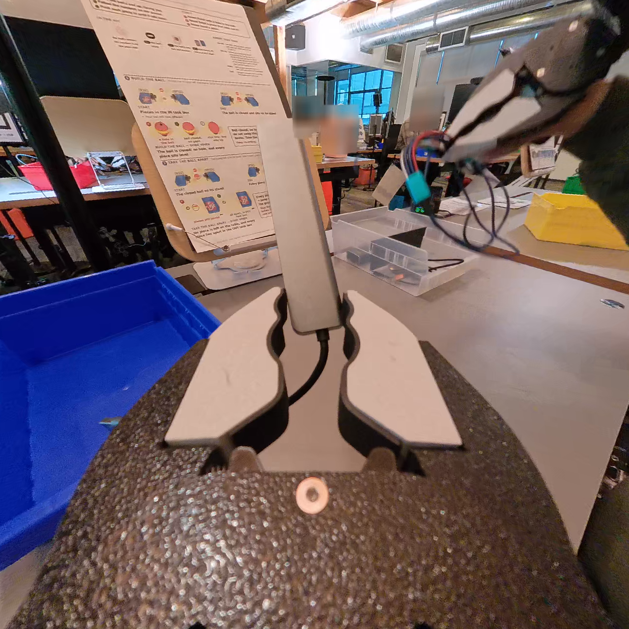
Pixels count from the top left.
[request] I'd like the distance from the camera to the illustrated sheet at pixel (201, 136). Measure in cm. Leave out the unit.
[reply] 45.2
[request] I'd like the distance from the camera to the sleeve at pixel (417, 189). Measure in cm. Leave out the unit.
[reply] 24.7
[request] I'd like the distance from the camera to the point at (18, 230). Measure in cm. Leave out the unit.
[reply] 217.3
